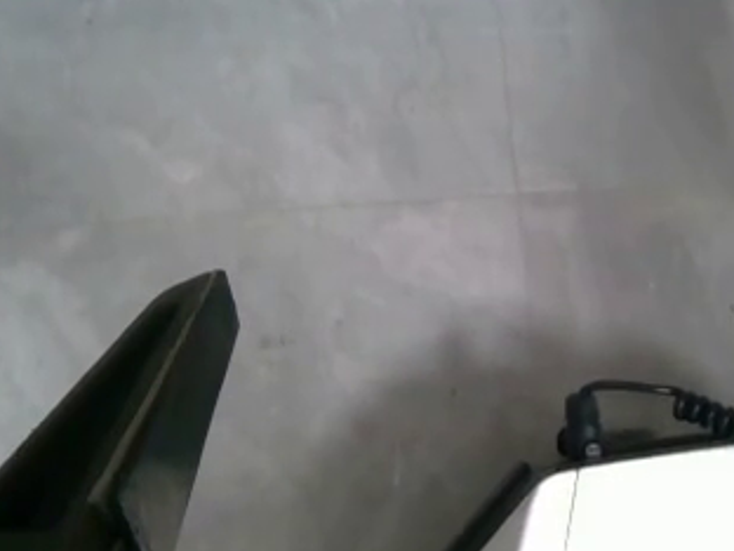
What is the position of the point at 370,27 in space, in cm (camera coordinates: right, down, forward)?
(0.4, -24.6, 78.1)

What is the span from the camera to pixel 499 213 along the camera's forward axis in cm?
74.7

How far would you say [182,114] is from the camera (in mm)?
765

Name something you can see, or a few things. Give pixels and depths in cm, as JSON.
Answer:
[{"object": "tiled floor", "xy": [417, 133], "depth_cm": 76.3}]

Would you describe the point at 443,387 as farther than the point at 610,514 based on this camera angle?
Yes

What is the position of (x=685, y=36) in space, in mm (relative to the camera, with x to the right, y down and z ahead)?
(333, -250, 777)

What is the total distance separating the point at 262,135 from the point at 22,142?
21.9 cm

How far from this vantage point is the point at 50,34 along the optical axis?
77.4 cm

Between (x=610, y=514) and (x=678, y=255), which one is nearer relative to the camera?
(x=610, y=514)

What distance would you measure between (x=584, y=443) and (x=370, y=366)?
260 millimetres

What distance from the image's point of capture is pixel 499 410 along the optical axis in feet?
2.33

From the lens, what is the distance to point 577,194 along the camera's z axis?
0.75 m

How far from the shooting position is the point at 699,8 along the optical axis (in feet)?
2.57

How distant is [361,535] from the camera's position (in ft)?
2.27

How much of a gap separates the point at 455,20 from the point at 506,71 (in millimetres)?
74

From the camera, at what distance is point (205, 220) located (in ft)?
2.45

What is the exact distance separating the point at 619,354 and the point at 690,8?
1.237 ft
